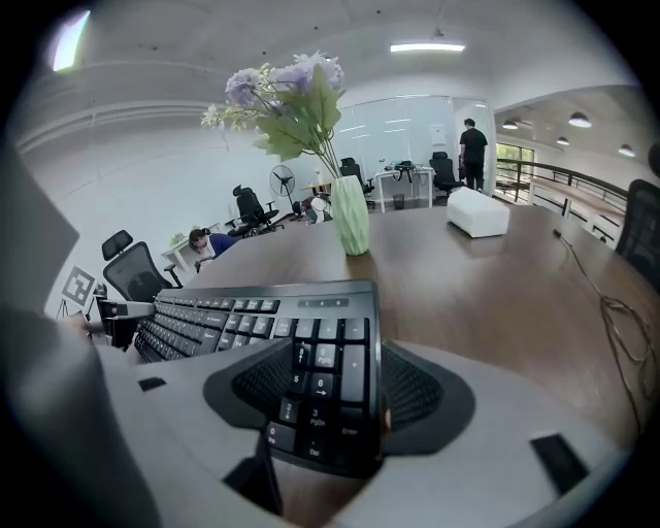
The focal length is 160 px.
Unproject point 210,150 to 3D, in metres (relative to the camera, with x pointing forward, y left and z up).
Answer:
(2.137, 2.371, 2.224)

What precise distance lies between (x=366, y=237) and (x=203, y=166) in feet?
11.552

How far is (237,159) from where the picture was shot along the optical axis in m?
2.724

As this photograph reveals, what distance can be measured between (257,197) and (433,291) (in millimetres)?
4086

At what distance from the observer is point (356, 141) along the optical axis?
2.952m

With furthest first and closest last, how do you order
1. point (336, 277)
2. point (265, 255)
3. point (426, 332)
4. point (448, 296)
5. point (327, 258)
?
point (265, 255) → point (327, 258) → point (336, 277) → point (448, 296) → point (426, 332)

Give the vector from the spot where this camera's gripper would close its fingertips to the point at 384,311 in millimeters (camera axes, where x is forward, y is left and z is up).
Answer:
(51, -61, 3)

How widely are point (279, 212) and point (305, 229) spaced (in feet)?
13.571

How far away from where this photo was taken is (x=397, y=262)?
222 mm

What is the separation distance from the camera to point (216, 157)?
2273 millimetres

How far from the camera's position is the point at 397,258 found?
0.760 feet

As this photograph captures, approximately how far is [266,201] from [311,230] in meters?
3.876

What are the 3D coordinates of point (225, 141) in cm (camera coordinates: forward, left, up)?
(237.1, 227.2, 258.9)

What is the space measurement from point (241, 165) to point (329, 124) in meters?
3.955

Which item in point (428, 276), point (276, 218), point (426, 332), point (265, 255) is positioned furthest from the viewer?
point (276, 218)

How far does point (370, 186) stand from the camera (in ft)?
10.198

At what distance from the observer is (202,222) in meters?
2.213

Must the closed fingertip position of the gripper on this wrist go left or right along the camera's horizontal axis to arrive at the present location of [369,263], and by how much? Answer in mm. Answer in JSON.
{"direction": "right", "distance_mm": 64}

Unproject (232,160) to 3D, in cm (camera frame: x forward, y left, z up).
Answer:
(261.6, 215.3, 223.2)

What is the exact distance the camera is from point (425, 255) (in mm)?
217

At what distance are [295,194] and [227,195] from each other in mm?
1832

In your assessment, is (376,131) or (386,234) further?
(376,131)

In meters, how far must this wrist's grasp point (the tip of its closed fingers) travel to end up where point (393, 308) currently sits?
0.087

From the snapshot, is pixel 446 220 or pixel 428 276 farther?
pixel 446 220

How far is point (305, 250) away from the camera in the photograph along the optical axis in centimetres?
34.1

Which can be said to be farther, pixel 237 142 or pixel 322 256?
pixel 237 142
